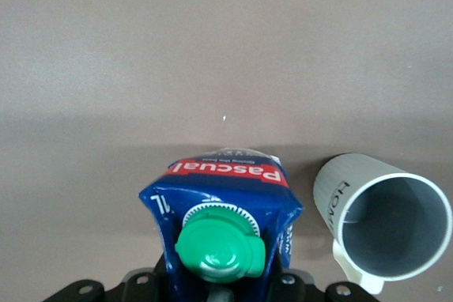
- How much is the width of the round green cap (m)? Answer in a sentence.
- It measures about 0.034 m.
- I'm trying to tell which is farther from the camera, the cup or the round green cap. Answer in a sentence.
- The cup is the farther one.
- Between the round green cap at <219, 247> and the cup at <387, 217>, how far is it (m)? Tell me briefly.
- Roughly 0.230 m in a straight line.
